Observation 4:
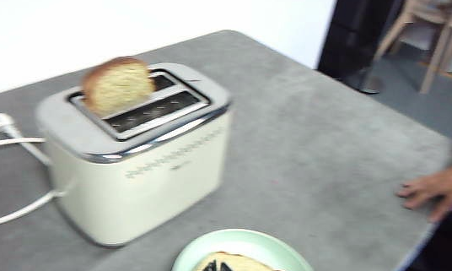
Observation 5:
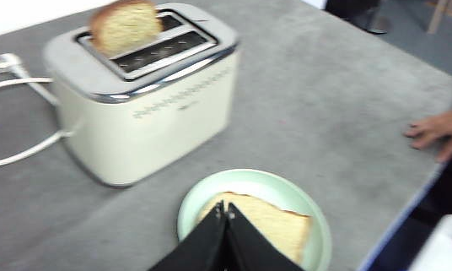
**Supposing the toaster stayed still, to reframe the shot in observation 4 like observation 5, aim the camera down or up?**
Down.

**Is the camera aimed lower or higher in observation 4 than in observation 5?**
Higher.

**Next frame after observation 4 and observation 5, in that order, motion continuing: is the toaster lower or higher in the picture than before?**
Higher.

